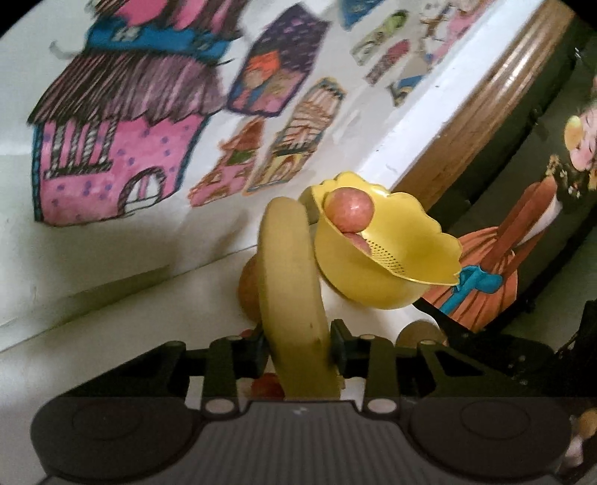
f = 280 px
Is the separation between the point at (521, 253) and the camera under 430 mm? Write 1 for yes and 0 for no.
=> 0
Is the separation between the point at (344, 43) and the camera under 260 mm? Write 1 for yes and 0 for no.
=> 1
Is the separation between the point at (197, 168) and the camera under 300 mm? Write 1 for yes and 0 for no.
=> 1
Is the separation between the point at (321, 347) and the camera under 200 mm? Write 1 for yes and 0 for no.
=> 1
